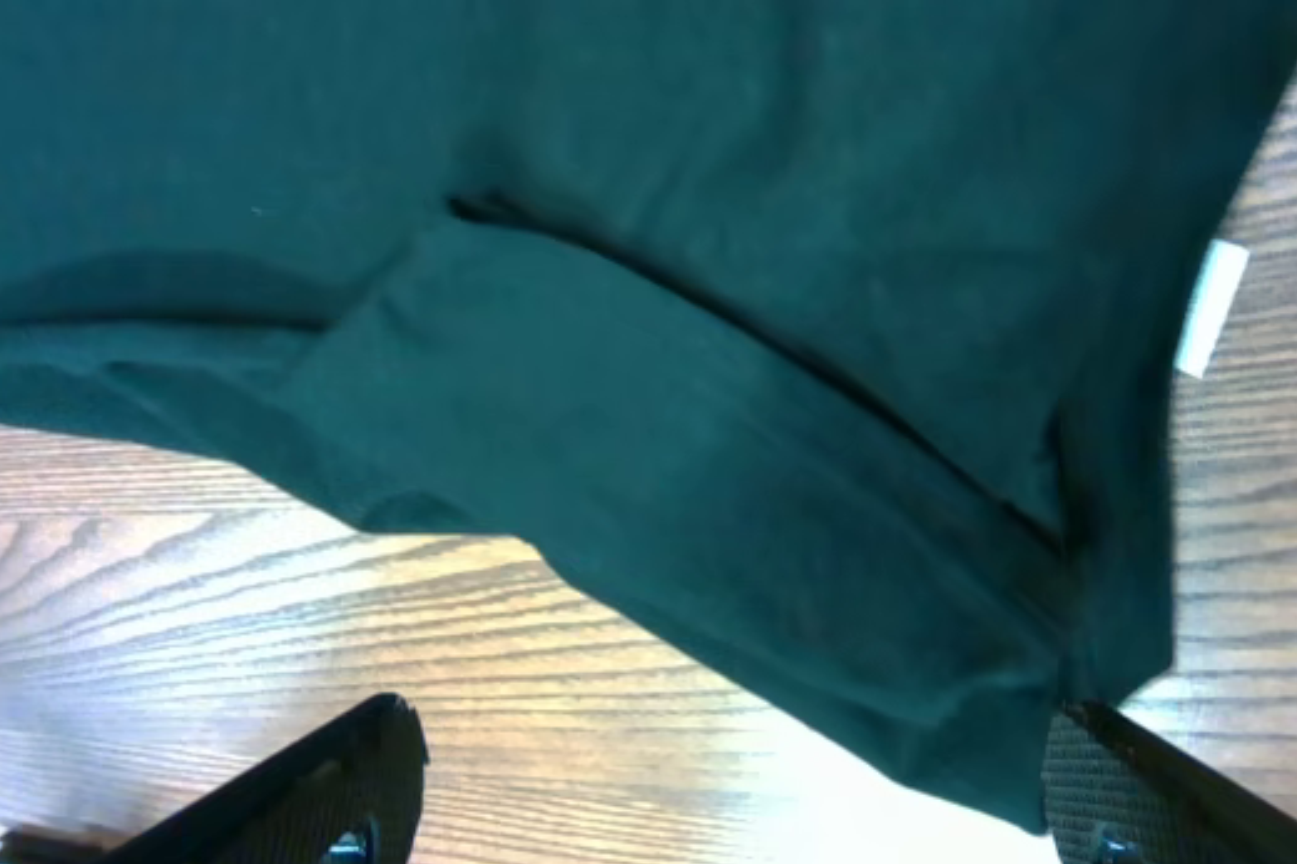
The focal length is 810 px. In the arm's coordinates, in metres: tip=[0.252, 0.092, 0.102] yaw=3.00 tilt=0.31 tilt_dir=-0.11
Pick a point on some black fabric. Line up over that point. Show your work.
Black fabric: at (675, 287)
Spot straight below the gripper: (875, 410)
Offset right in the picture ≈ -0.049 m
Offset up in the picture ≈ 0.024 m
Picture right, in the arm's axes = (cos(yaw), sin(yaw)) = (cos(3.00), sin(3.00)) = (-0.990, 0.141)
Picture up, in the arm's axes = (-sin(yaw), cos(yaw)) = (-0.141, -0.990)
Move = offset right × picture right + offset up × picture up = -0.049 × (-0.990, 0.141) + 0.024 × (-0.141, -0.990) = (0.045, -0.031) m
Target = tip + move = (0.252, 0.092) + (0.045, -0.031) = (0.297, 0.061) m
Length of the move = √(0.045² + (-0.031)²) = 0.055 m
Already lined up (within 0.02 m)? 0.055 ≥ 0.02, so no
